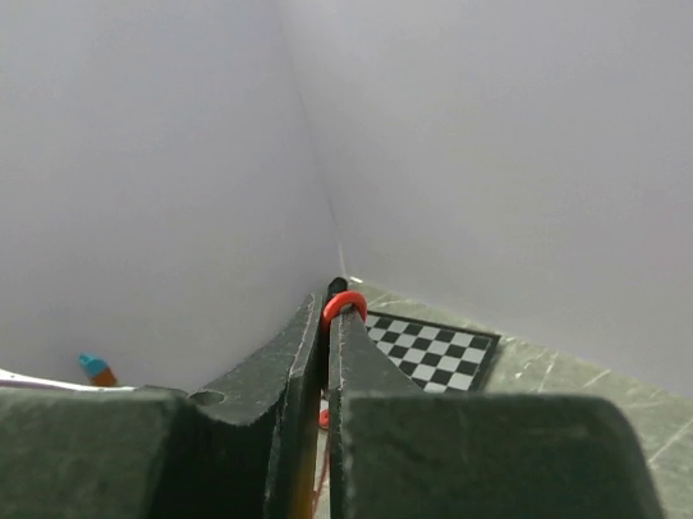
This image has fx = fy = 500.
How far does the camera sit from the spot at (342,125)? Tell me briefly.
The spot at (342,125) has a depth from the camera of 42.0 inches.
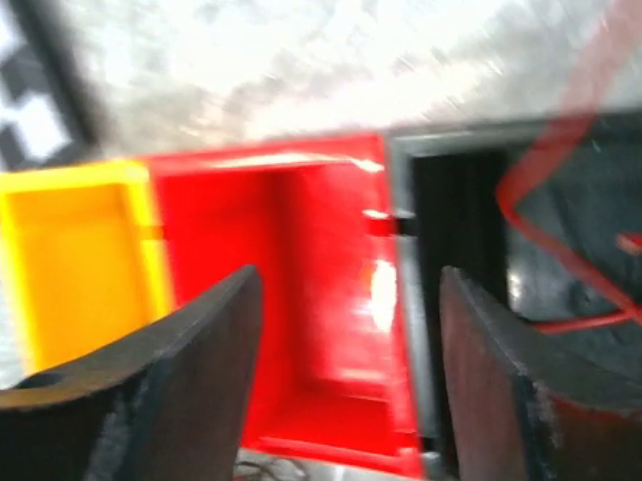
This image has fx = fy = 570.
How far does the camera sit from the spot at (333,361)? Tell me briefly.
The spot at (333,361) has a depth from the camera of 13.3 inches.
